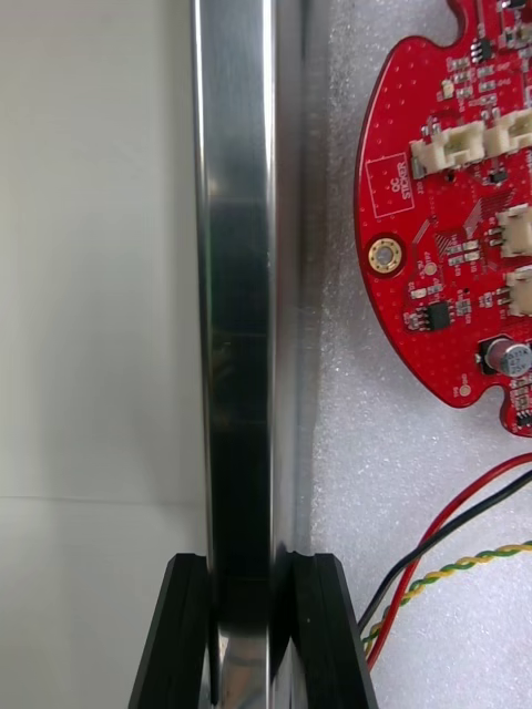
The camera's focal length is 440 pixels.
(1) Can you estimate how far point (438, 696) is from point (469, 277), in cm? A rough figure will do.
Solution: 11
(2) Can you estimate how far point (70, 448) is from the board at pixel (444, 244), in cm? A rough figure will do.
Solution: 9
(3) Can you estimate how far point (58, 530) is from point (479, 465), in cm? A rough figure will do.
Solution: 10
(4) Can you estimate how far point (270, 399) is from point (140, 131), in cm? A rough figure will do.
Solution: 6
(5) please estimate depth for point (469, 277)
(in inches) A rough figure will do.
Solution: 3
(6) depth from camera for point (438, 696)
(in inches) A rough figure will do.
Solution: 5
